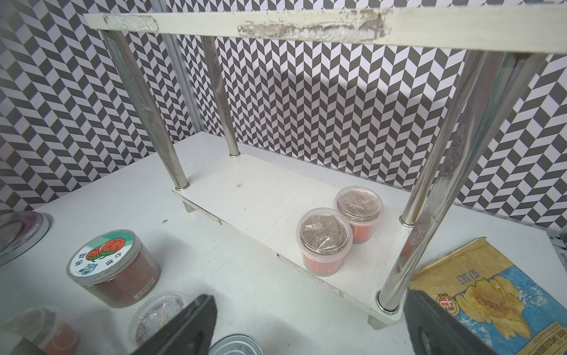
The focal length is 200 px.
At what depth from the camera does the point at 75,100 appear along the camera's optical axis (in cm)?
51.7

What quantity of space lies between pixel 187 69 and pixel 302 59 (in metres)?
0.470

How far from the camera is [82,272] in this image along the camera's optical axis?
0.277 metres

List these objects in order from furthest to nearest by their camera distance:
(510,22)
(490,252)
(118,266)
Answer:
(490,252)
(118,266)
(510,22)

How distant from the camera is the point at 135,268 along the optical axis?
30.6 centimetres

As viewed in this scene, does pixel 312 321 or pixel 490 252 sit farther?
pixel 490 252

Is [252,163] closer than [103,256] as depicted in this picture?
No

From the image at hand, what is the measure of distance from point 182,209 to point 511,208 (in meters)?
0.775

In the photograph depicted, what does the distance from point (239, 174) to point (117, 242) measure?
0.828ft

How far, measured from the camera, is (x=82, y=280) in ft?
0.892

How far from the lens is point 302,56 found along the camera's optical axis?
0.501 metres

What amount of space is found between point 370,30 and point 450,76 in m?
0.398

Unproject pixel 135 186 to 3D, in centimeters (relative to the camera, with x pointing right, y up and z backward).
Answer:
(-46.2, -0.2, -55.4)

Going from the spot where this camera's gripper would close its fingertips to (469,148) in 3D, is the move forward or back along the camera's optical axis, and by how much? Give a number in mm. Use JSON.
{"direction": "forward", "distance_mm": 28}

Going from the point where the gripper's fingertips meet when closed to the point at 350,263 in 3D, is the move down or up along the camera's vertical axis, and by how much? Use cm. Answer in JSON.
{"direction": "down", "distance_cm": 6.2}

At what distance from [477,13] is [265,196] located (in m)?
0.385

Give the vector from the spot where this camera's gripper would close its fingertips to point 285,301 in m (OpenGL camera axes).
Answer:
(-0.024, -0.127, -0.231)

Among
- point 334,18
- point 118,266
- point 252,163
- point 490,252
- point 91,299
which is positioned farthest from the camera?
point 252,163

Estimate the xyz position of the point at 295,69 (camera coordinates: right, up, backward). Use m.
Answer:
(-0.010, 0.291, -0.527)

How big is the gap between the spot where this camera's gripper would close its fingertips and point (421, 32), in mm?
138

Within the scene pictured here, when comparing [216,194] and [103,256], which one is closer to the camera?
[103,256]

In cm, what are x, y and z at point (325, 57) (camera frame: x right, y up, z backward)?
(6.4, 29.2, -47.8)

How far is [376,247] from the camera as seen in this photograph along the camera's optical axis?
33.2cm

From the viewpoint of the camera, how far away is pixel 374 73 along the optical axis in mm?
448

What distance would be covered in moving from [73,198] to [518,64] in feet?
2.705

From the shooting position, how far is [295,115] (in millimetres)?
595

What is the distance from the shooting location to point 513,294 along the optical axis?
316mm
